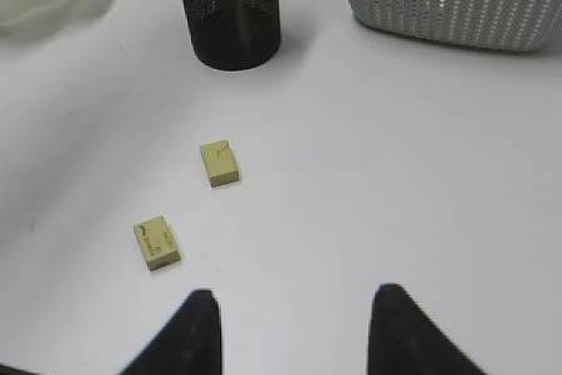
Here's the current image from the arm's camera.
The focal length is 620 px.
**Question:** The yellow eraser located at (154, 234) narrower than 0.0086 m?
**Answer:** No.

**Question:** hey, quick one: which side does the yellow eraser need to scoot toward to be centred horizontally in the picture?
**Answer:** Right.

